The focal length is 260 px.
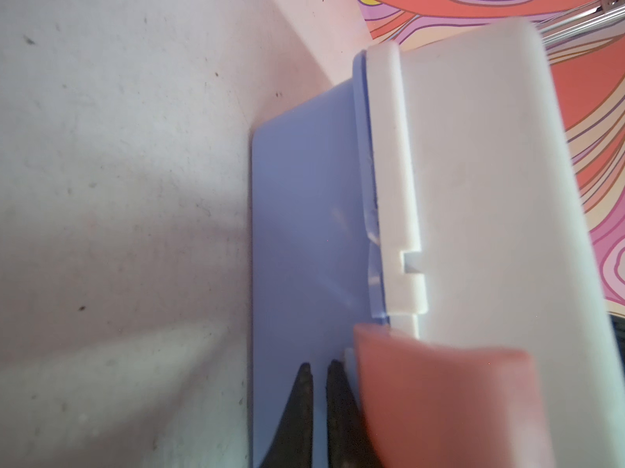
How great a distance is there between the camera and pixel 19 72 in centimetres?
6.8

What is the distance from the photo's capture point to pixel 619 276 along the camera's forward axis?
455 mm

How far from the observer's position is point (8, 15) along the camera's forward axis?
6.8cm

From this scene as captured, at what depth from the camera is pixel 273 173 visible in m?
0.128

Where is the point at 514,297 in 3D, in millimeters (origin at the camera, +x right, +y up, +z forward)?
(59, -17, 75)

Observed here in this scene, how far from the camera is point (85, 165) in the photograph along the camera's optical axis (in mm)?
78

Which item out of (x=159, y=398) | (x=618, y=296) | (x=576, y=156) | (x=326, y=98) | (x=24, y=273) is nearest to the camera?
(x=24, y=273)

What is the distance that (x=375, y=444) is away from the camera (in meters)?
0.065

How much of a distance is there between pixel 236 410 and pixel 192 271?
61mm

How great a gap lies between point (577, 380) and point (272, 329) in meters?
0.101

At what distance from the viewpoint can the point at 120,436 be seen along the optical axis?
0.261 feet

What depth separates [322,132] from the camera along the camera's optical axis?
0.113 meters

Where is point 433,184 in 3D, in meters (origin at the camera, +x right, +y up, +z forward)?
(0.041, 0.016, 0.086)

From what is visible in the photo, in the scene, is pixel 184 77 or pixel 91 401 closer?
pixel 91 401

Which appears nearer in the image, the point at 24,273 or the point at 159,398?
the point at 24,273

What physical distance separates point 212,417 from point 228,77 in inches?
5.74

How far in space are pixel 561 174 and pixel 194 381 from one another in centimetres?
13.9
